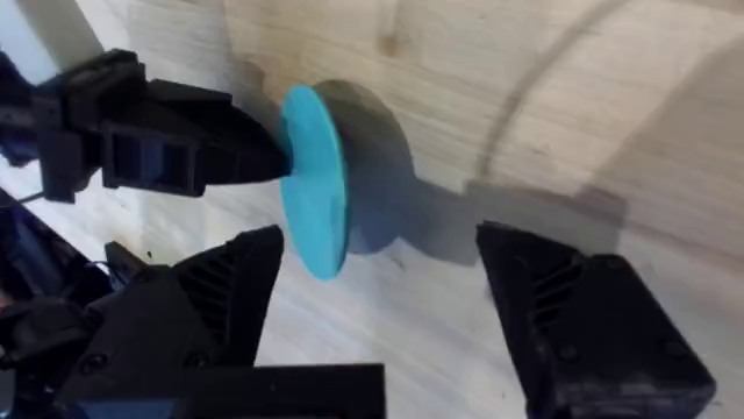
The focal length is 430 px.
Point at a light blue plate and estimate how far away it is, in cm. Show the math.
Location: (314, 187)
Endpoints: (309, 88), (318, 277)
Apparent size = √((318 - 309)² + (277 - 88)²) = 189 px
Physical size ≈ 11.1 cm
Depth = focal length · physical size / apparent size = 430 · 11.1 / 189 = 25.3 cm
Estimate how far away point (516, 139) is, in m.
0.206
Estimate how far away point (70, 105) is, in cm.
21.1
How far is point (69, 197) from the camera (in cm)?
23.0
